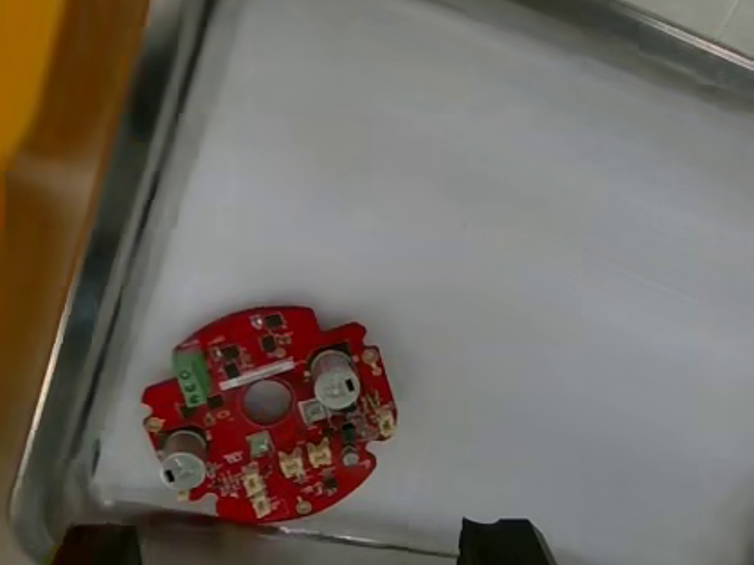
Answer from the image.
The red circuit board less wide than 20 cm? Answer yes or no.
Yes.
Find the distance between the metal tray and the camera. A rough figure will do.
Around 20 cm.
